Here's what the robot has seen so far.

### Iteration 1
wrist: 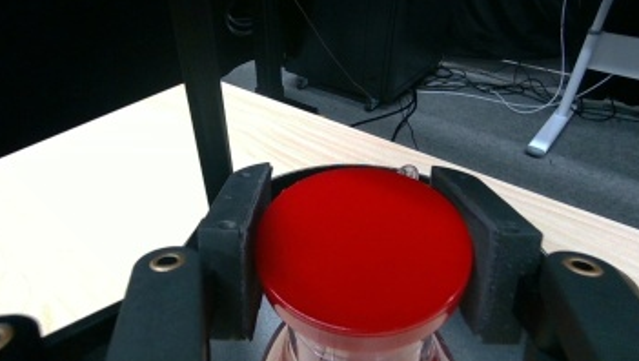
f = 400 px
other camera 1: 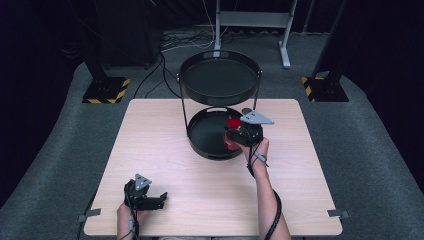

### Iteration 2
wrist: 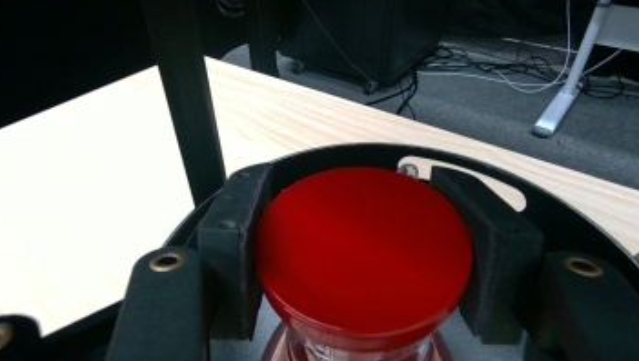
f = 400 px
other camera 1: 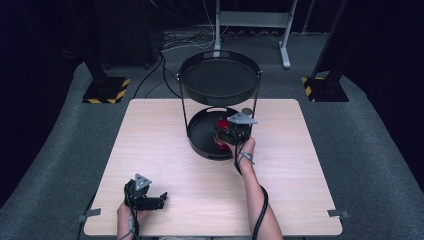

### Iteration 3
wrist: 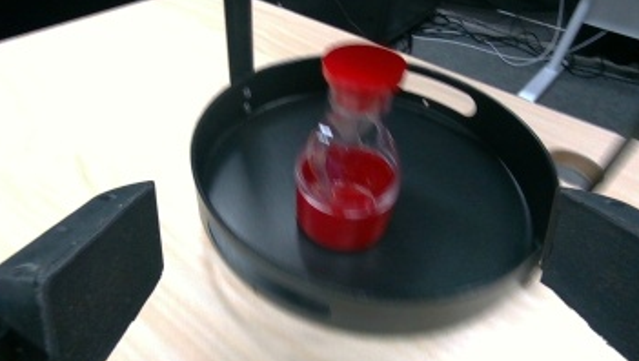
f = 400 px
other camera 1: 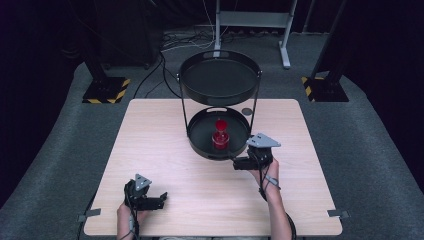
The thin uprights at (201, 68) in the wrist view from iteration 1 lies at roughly 226 millimeters from the camera.
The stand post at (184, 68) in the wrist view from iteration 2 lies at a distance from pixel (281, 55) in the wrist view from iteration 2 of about 1878 millimeters.
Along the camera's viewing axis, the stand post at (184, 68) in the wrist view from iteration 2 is 184 millimeters out.
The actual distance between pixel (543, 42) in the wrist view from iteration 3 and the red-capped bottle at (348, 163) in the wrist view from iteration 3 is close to 2044 millimeters.
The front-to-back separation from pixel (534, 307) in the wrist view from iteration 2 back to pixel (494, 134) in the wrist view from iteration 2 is 1436 millimeters.
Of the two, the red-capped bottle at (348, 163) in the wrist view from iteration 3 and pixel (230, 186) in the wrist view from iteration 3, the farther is pixel (230, 186) in the wrist view from iteration 3.
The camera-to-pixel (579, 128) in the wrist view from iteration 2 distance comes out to 1523 millimeters.
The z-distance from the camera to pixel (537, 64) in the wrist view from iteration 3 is 1823 millimeters.
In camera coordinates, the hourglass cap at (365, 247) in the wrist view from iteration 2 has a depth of 74 millimeters.
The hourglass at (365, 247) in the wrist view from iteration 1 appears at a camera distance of 74 millimeters.
